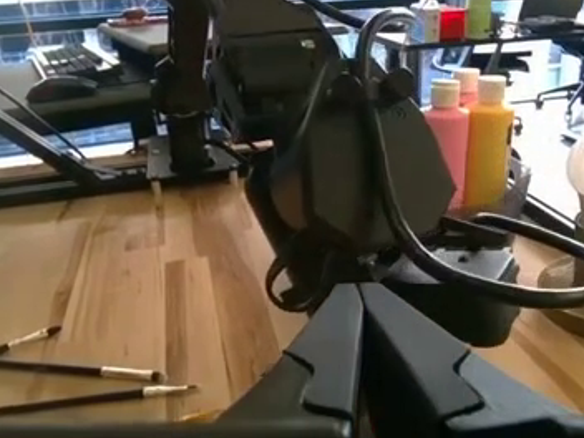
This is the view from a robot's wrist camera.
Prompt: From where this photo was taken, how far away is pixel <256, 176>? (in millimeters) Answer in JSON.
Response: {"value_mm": 307}

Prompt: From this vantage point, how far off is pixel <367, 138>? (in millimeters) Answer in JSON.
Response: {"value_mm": 216}

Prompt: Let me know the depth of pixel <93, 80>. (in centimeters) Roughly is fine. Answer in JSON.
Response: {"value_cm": 109}

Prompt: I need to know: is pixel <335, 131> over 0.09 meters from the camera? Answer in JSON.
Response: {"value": true}

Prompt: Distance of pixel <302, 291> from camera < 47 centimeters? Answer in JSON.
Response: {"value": true}

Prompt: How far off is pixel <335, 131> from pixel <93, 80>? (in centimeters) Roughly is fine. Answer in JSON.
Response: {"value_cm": 100}

